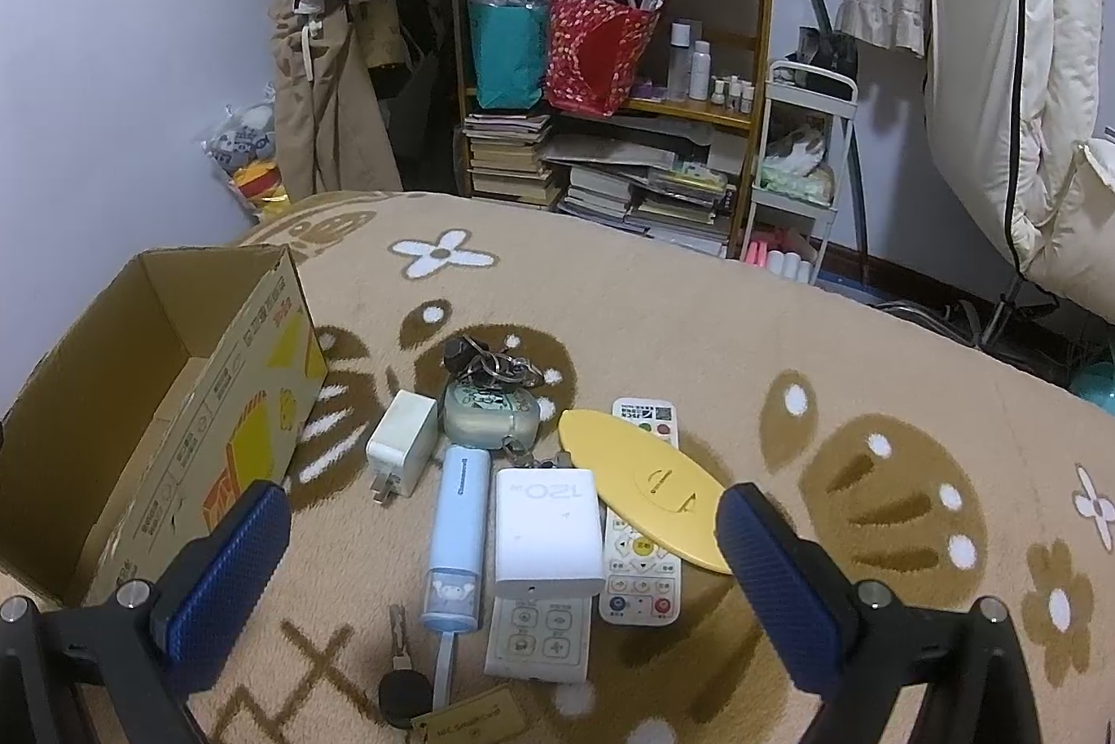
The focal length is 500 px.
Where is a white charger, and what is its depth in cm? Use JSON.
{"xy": [403, 441], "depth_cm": 27.0}
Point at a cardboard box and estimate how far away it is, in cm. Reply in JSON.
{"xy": [163, 353], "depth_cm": 33.4}
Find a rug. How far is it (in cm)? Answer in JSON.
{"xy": [914, 467], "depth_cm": 25.9}
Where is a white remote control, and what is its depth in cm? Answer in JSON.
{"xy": [538, 640], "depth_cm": 20.8}
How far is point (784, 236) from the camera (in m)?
1.062
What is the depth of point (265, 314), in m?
0.262
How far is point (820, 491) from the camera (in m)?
0.260
